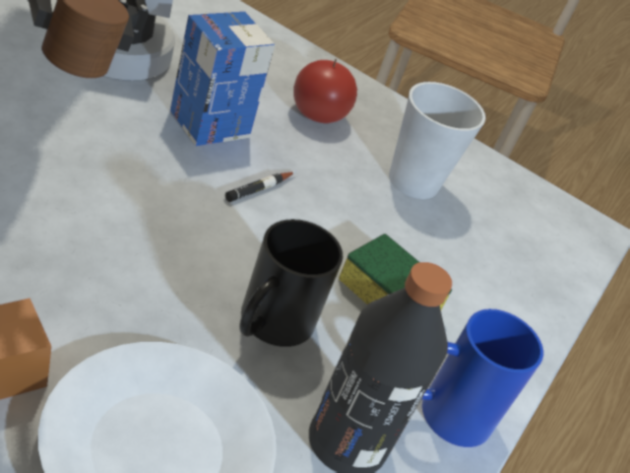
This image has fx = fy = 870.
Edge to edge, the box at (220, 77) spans 9.6 cm.
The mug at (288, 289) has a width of 6.8 cm.
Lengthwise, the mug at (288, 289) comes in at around 11.4 cm.
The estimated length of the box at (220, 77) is 14.3 cm.
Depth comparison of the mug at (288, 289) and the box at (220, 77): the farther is the box.
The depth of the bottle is 61.5 cm.
